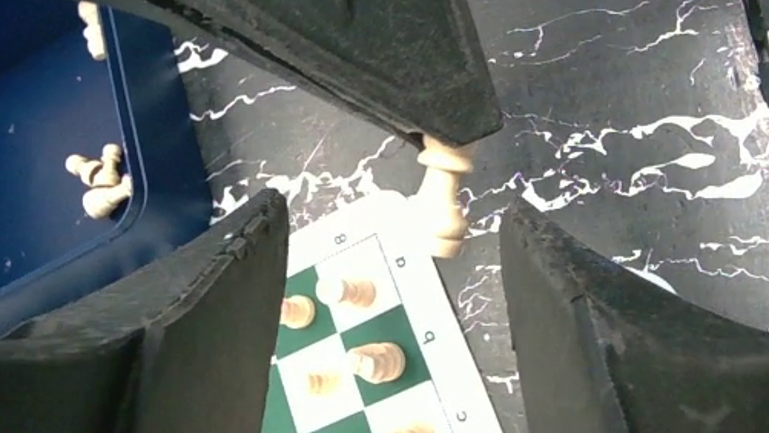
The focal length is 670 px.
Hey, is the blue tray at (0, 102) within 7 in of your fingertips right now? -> No.
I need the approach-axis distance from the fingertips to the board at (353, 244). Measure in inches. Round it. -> 3 in.
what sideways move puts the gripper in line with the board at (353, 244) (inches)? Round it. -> Left 1 in.
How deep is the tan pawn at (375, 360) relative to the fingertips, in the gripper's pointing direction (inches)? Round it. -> 1 in.
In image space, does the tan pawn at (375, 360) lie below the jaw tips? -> Yes.
